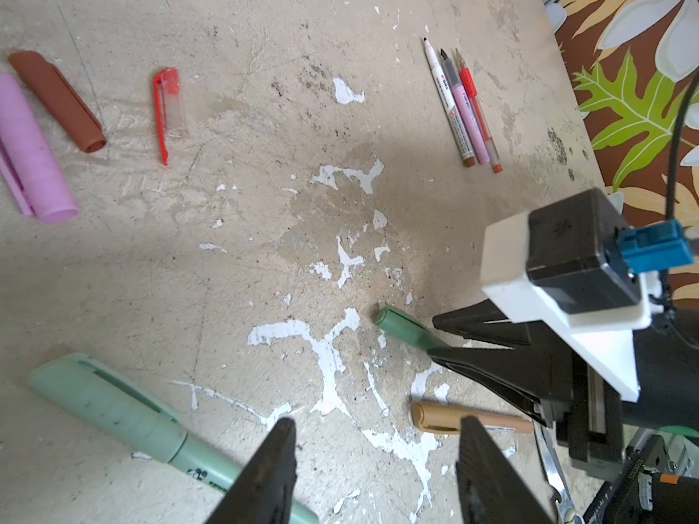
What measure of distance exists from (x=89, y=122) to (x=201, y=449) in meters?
0.143

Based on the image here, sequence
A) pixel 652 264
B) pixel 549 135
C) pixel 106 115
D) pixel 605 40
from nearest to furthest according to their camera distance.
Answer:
pixel 652 264 → pixel 106 115 → pixel 549 135 → pixel 605 40

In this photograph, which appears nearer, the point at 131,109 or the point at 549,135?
the point at 131,109

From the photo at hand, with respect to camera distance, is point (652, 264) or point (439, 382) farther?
point (439, 382)

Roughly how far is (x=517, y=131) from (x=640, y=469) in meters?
0.400

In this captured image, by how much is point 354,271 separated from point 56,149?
0.522 ft

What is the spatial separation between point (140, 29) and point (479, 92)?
0.339 meters

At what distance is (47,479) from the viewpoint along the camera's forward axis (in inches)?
5.55

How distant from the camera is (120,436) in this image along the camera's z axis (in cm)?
14.7

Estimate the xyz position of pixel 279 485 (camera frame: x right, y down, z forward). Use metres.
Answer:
(-0.015, 0.046, 0.082)

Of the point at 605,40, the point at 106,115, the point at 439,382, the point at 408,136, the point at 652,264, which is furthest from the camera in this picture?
the point at 605,40

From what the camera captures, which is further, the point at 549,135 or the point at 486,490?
the point at 549,135

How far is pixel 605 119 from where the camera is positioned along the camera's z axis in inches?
24.53

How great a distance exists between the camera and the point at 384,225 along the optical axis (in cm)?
26.0

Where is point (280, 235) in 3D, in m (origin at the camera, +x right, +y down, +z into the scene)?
(-0.040, -0.015, 0.211)

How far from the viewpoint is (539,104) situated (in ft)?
1.596

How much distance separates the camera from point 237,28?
0.225m

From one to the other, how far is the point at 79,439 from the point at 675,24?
870mm

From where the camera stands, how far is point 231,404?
179mm

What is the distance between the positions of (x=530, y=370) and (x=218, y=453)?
0.501 ft

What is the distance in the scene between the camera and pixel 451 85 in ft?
1.159

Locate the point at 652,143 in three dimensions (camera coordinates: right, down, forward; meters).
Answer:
(0.537, -0.197, 0.566)

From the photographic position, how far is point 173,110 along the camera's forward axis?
19.0 cm
